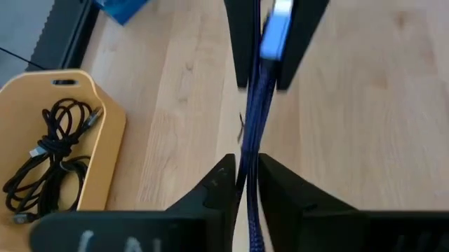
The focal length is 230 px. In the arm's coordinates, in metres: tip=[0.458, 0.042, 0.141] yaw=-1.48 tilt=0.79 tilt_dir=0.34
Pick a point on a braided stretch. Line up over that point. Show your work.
Braided stretch: pixel (247, 150)
Where the gripper would land: (247, 167)
Offset right in the picture ≈ 0.002 m
Offset up in the picture ≈ 0.004 m
Picture right, in the arm's axes = (cos(yaw), sin(yaw)) = (cos(-1.48), sin(-1.48)) = (0.091, -0.996)
Picture up, in the arm's axes = (-sin(yaw), cos(yaw)) = (0.996, 0.091)
Move = offset right * picture right + offset up * picture up = 0.002 * (0.091, -0.996) + 0.004 * (0.996, 0.091) = (0.004, -0.002) m
Target = tip + move = (0.458, 0.042) + (0.004, -0.002) = (0.462, 0.040) m
Length of the move = sqrt(0.004^2 + (-0.002)^2) = 0.004 m
Lined up already (within 0.02 m)? 0.004 < 0.02, so yes
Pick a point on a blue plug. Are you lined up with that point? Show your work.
Blue plug: pixel (274, 31)
Where the gripper would land: (247, 167)
Offset right in the picture ≈ 0.019 m
Offset up in the picture ≈ 0.044 m
Picture right, in the arm's axes = (cos(yaw), sin(yaw)) = (cos(-1.48), sin(-1.48)) = (0.091, -0.996)
Picture up, in the arm's axes = (-sin(yaw), cos(yaw)) = (0.996, 0.091)
Move = offset right * picture right + offset up * picture up = 0.019 * (0.091, -0.996) + 0.044 * (0.996, 0.091) = (0.046, -0.015) m
Target = tip + move = (0.458, 0.042) + (0.046, -0.015) = (0.504, 0.027) m
Length of the move = sqrt(0.046^2 + (-0.015)^2) = 0.048 m
Lined up (within 0.02 m)? 0.048 >= 0.02, so no
